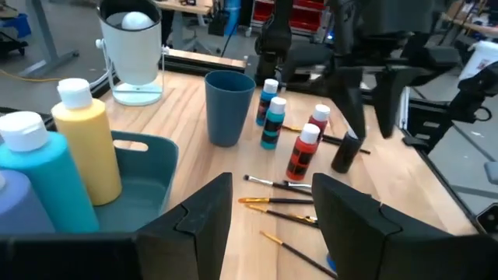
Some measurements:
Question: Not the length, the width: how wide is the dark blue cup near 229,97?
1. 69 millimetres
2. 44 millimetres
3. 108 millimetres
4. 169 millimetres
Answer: 1

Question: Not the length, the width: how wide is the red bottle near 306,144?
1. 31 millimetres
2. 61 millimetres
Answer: 1

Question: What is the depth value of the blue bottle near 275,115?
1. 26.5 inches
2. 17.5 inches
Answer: 2

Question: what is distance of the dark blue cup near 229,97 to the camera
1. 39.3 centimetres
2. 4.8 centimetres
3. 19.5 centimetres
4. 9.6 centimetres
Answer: 1

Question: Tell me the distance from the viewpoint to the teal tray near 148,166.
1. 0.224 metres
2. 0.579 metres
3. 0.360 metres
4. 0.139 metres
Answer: 3

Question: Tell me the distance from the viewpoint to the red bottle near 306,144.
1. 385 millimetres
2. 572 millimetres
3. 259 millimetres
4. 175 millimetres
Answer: 1

